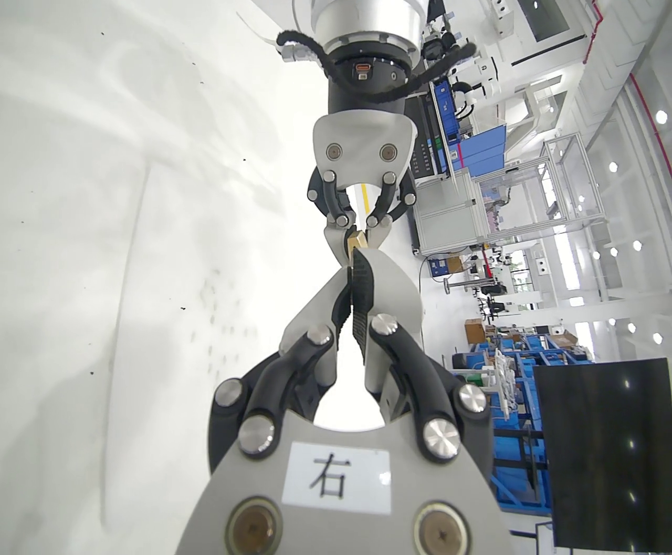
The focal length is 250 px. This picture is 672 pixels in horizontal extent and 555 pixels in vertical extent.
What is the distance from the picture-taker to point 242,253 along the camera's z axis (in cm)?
29.3

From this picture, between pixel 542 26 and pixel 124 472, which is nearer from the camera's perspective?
pixel 124 472

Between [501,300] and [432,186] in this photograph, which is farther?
[501,300]

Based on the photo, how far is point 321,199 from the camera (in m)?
0.196

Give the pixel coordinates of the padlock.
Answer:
(359, 240)

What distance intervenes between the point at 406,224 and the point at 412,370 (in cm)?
328.8

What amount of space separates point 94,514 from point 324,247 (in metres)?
0.382

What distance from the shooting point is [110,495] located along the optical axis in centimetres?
15.8

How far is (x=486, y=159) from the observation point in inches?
230.46

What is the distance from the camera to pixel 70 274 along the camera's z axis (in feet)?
0.550

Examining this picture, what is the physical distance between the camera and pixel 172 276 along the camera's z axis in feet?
0.741

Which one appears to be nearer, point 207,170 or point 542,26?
point 207,170

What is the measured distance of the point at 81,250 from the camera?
0.176m

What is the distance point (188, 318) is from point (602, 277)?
7.058 m

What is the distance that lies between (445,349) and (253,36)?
12.775 feet

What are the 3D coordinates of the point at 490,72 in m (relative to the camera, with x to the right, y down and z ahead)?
(1.927, -2.522, 3.046)

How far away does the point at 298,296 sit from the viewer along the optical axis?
0.357 m

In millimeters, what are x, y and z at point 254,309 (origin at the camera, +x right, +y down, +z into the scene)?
(-99, 47, 291)
